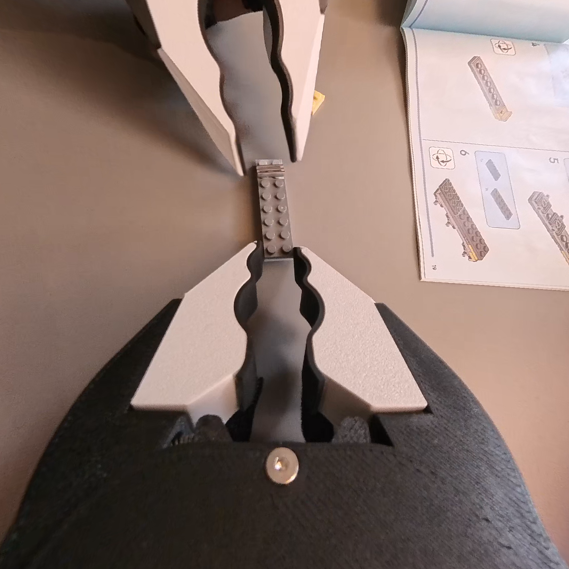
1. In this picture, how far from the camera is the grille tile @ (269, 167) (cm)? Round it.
16 cm
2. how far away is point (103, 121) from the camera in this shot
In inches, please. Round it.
7 in
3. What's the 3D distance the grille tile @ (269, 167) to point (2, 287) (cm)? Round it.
15 cm
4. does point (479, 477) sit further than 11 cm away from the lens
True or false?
False
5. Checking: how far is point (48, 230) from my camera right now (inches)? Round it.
6 in
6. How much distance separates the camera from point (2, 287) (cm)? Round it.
14 cm
